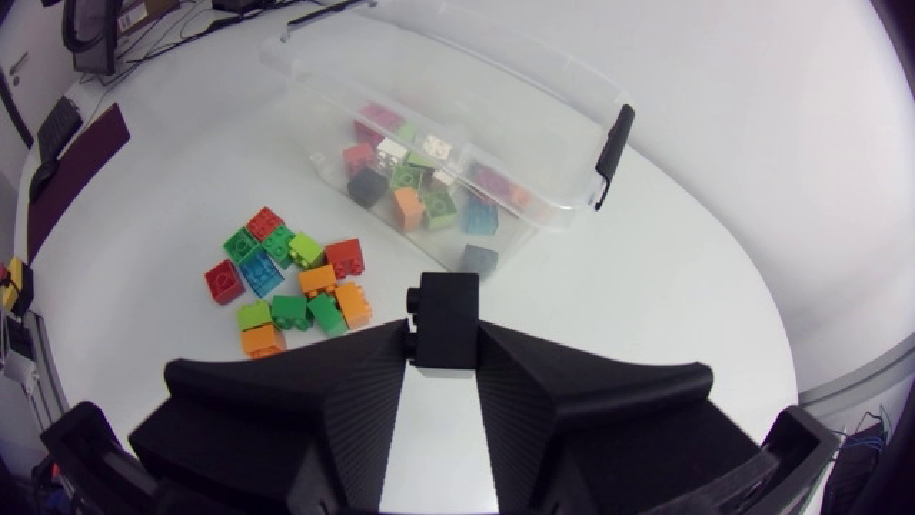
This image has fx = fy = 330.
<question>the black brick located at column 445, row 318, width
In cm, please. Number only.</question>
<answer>2.0</answer>
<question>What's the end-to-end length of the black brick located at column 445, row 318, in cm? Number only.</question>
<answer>3.0</answer>
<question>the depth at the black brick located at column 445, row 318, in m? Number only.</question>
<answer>0.097</answer>
